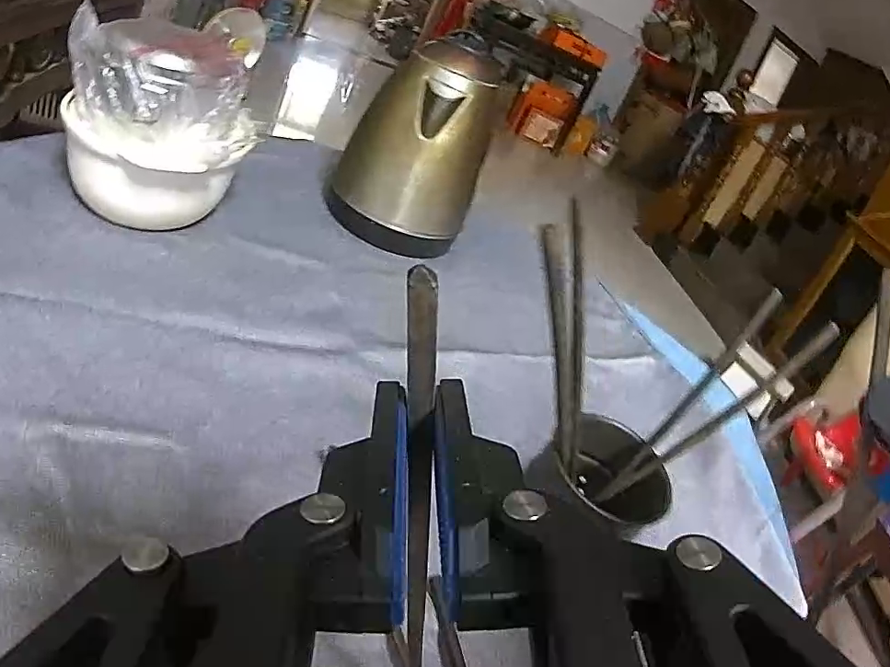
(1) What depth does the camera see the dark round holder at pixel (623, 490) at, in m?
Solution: 0.292 meters.
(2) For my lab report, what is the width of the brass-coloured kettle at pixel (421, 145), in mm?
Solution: 133 millimeters.
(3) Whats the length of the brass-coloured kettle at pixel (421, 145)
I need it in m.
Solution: 0.245 meters.
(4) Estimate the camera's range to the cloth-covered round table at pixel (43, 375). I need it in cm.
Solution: 28.5 centimeters.
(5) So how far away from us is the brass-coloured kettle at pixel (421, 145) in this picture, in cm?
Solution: 54.2 centimeters.
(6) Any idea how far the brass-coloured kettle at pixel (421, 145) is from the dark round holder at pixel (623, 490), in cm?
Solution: 36.6 centimeters.
